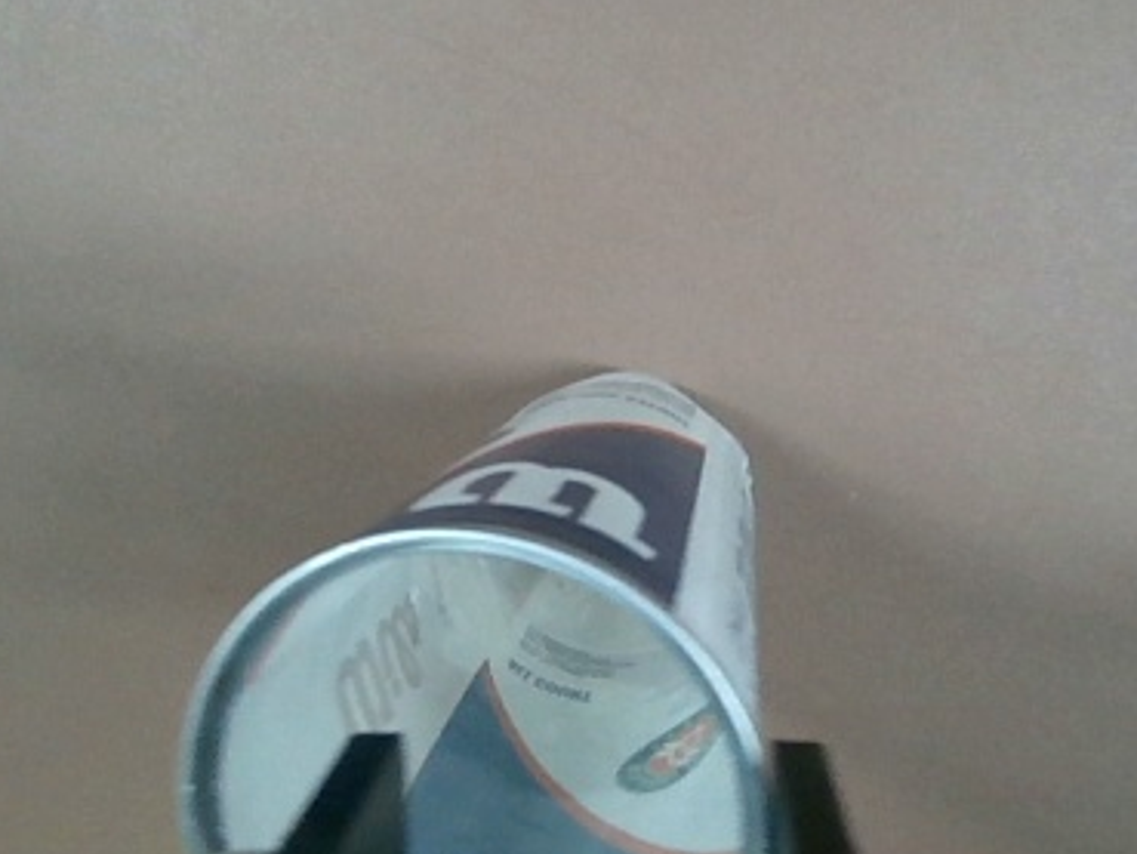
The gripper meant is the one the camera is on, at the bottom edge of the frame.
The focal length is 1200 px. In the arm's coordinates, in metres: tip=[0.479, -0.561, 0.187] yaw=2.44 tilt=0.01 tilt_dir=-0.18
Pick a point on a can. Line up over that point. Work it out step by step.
Can: at (543, 621)
Where the gripper would land: (596, 774)
Error right in the image ≈ -0.014 m
Error up in the image ≈ 0.012 m
Image right, in the arm's axes = (cos(yaw), sin(yaw)) = (cos(2.44), sin(2.44)) = (-0.764, 0.645)
Image up, in the arm's axes = (-sin(yaw), cos(yaw)) = (-0.645, -0.764)
Move = error right × image right + error up × image up = -0.014 × (-0.764, 0.645) + 0.012 × (-0.645, -0.764) = (0.003, -0.018) m
Goal = tip + move = (0.479, -0.561) + (0.003, -0.018) = (0.482, -0.579) m
Distance to move = √(0.003² + (-0.018)²) = 0.018 m
Lined up before the move (within 0.02 m)? 0.018 < 0.02, so yes
